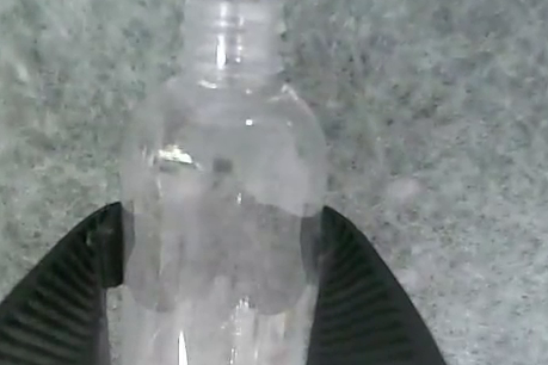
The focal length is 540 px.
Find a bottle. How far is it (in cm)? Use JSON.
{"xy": [223, 159], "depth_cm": 11.9}
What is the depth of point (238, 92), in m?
0.115
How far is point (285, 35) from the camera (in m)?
0.118
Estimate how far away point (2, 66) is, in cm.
11.8
